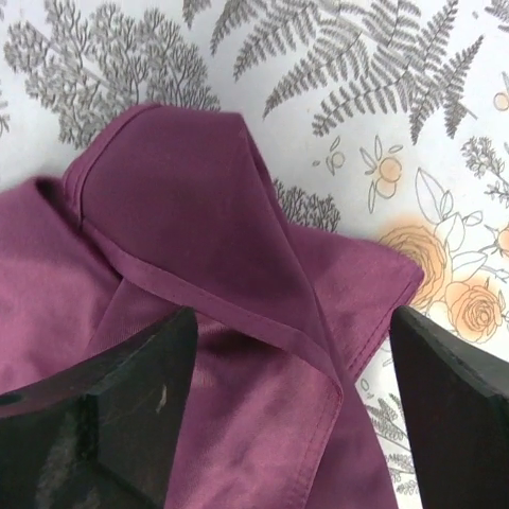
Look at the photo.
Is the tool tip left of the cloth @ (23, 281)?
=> No.
